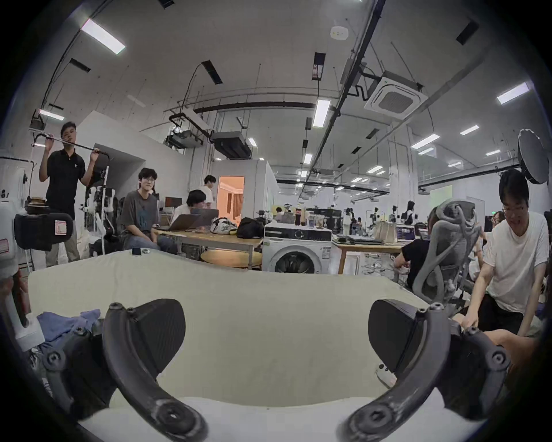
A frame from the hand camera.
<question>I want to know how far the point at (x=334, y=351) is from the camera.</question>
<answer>0.4 m.</answer>
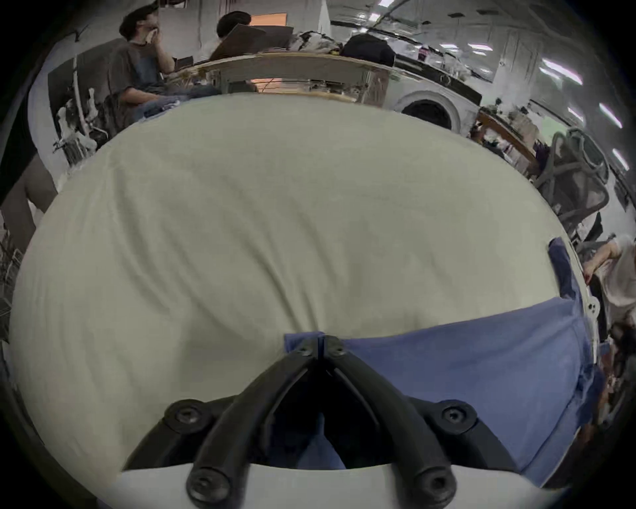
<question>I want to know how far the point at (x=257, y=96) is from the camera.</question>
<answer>0.5 m.</answer>
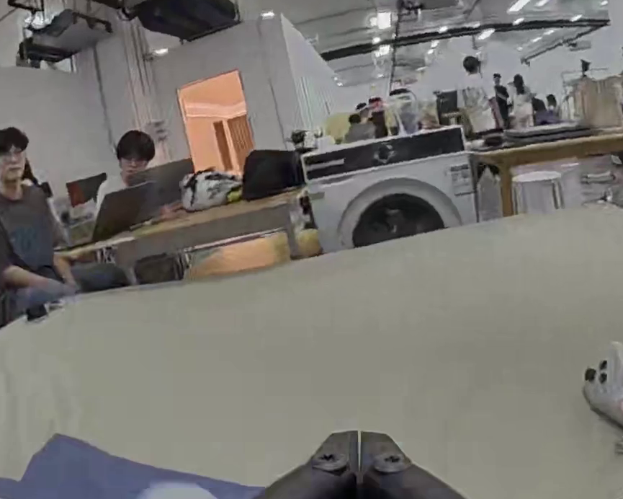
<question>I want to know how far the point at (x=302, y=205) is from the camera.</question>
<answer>1.5 m.</answer>
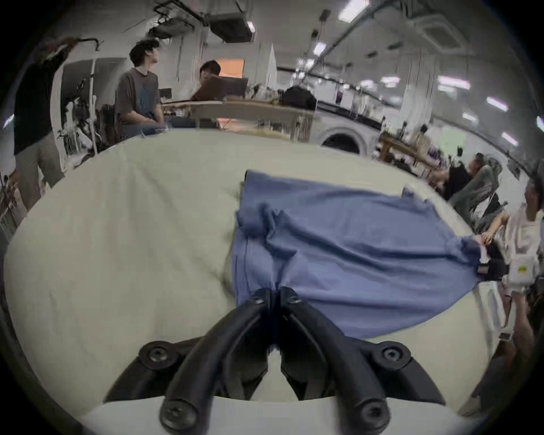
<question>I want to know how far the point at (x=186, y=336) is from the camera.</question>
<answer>0.1 m.</answer>
